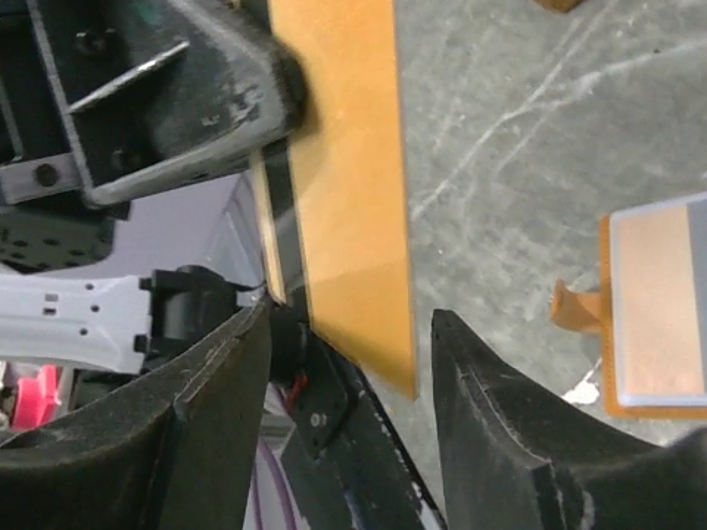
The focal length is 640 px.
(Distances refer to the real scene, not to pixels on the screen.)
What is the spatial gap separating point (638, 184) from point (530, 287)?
0.086 m

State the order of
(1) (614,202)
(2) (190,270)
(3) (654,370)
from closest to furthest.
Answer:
(3) (654,370) → (1) (614,202) → (2) (190,270)

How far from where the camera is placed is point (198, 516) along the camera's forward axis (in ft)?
0.294

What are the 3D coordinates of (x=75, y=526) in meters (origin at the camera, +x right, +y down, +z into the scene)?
(-0.023, 0.022, 0.054)

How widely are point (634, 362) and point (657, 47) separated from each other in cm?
16.9

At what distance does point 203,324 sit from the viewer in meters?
0.496

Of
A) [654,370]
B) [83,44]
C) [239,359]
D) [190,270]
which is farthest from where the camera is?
[190,270]

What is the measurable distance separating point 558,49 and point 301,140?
330mm

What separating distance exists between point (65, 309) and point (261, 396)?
37.0cm

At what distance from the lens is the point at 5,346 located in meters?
0.449

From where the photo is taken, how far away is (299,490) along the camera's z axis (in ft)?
1.766

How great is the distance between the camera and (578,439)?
0.072m

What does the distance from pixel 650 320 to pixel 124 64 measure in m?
0.246

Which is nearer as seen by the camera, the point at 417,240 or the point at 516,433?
the point at 516,433

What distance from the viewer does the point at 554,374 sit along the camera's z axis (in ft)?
1.150

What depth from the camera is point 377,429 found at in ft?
1.551

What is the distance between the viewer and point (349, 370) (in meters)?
0.520

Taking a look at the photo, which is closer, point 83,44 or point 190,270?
point 83,44

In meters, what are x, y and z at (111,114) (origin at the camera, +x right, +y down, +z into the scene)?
(-0.060, -0.037, 0.158)

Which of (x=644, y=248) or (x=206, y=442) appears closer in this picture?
(x=206, y=442)

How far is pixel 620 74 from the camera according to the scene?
349 millimetres

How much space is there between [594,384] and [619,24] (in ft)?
0.668

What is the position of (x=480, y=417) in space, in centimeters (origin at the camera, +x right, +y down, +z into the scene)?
(1.6, 1.9, 8.2)
